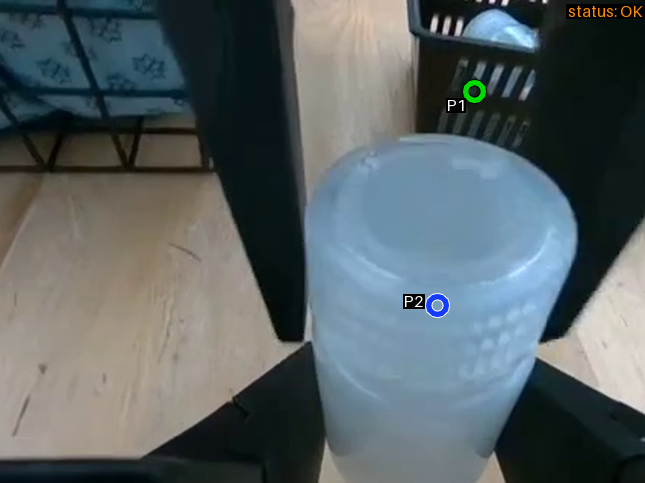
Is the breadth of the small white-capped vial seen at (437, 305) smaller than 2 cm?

Nope

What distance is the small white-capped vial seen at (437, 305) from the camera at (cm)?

5.5 cm

